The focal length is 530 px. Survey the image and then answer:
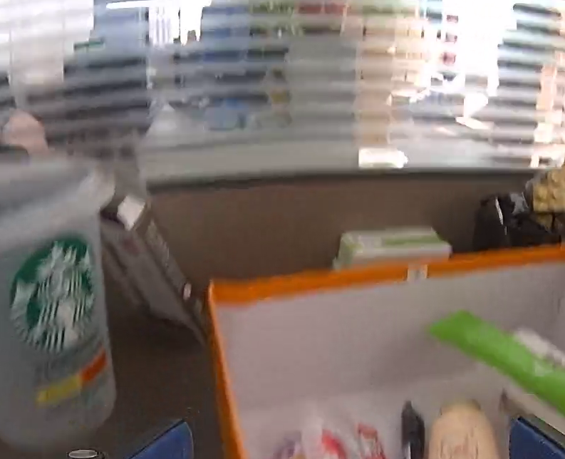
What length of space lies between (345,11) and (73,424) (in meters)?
0.405

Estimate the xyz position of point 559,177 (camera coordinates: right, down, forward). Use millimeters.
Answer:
(291, -62, 510)

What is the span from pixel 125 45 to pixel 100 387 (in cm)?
28.4

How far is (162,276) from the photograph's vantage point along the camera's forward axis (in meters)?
0.402

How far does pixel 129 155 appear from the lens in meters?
0.471

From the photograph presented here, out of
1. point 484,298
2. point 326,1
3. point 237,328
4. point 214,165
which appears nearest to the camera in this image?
point 237,328

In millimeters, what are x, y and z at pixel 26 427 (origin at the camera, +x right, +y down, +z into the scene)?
(-186, 132, 327)

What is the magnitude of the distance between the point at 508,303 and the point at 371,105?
0.220 m

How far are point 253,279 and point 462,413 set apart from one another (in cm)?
26.1

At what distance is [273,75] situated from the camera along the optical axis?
465 mm

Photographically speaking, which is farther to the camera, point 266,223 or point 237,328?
point 266,223

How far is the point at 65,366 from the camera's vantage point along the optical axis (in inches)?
12.89

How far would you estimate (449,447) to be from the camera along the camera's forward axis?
28.4 centimetres

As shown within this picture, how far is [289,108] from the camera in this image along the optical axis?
47.6cm

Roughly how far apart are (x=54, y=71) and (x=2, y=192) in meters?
0.149

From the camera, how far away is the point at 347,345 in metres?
0.369

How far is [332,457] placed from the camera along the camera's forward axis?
261mm

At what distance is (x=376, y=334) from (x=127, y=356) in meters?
0.224

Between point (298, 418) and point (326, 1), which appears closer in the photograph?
point (298, 418)

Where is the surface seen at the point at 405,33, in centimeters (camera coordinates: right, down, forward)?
(10.8, -18.5, 46.3)

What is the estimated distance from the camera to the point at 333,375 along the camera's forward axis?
377mm

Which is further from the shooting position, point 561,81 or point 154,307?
point 561,81

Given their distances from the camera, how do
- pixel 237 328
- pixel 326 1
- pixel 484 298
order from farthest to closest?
pixel 326 1, pixel 484 298, pixel 237 328
